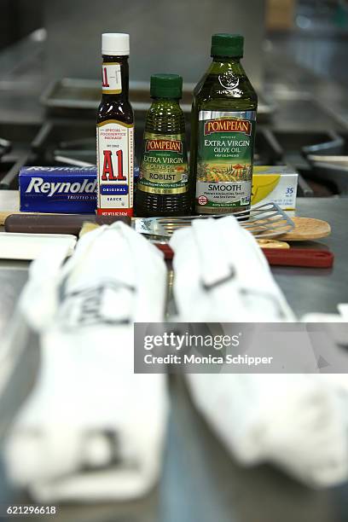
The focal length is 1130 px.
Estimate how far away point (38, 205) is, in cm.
136.7
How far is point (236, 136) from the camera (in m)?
1.277
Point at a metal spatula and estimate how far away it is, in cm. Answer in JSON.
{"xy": [248, 220], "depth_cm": 129.0}
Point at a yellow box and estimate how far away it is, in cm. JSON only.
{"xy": [275, 186], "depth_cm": 141.1}
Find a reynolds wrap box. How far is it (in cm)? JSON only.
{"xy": [58, 189], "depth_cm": 136.3}
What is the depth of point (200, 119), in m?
1.285
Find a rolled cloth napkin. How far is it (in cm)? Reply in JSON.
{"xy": [91, 374], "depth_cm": 91.5}
